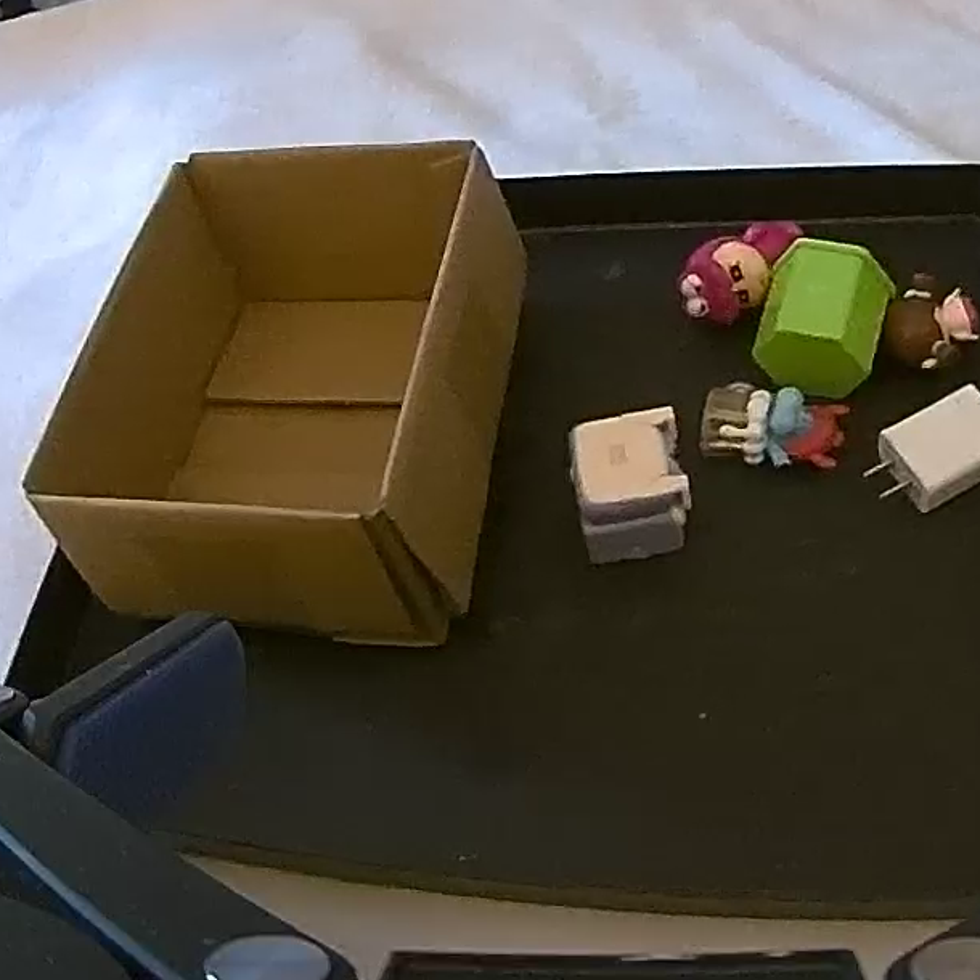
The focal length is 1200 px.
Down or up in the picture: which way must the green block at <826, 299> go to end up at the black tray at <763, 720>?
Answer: Down.
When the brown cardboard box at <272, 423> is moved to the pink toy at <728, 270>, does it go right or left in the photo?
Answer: Right.
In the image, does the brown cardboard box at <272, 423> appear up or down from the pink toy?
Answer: Down.
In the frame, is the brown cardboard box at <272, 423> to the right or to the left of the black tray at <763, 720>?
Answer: Left.
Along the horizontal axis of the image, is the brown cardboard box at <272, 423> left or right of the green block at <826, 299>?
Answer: Left.
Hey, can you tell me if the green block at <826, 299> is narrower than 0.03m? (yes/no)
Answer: No.
